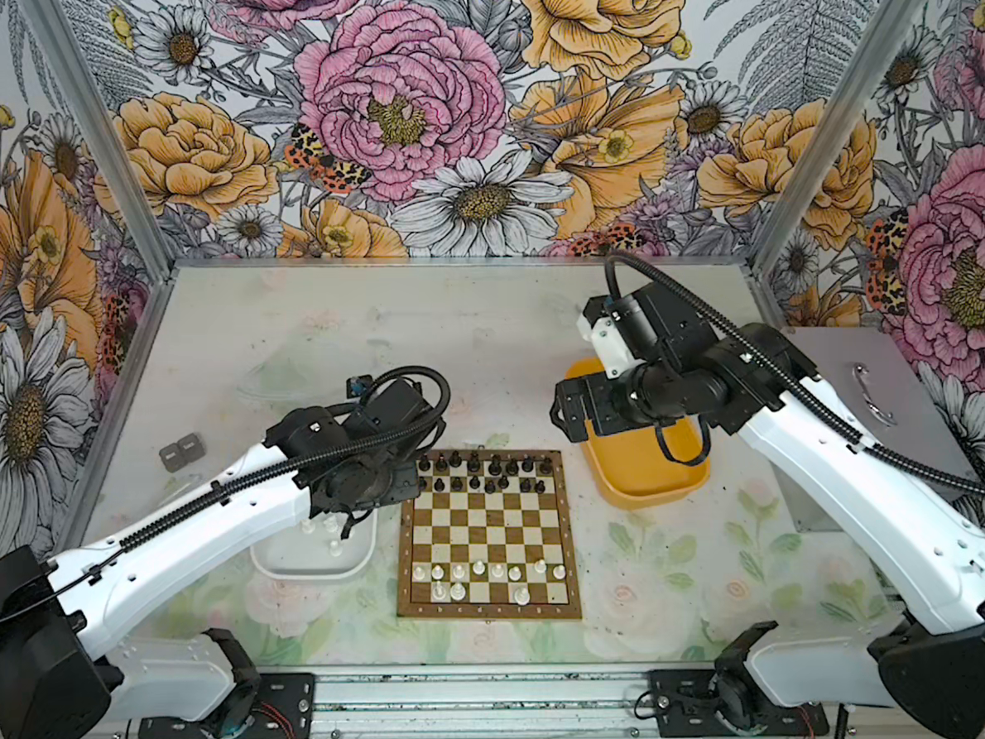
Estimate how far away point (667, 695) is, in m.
0.753
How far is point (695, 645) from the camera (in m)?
0.805
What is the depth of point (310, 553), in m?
0.871
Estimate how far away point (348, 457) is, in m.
0.524
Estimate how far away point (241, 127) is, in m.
1.062
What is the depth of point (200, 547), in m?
0.458
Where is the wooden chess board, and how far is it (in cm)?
(487, 534), 87.8 cm
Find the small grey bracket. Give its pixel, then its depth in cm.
(189, 448), 96.2 cm
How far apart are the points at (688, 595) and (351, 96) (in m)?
0.890
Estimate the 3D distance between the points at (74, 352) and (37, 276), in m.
0.144
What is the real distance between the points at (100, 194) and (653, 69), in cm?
93.0
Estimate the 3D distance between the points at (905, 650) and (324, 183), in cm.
100.6
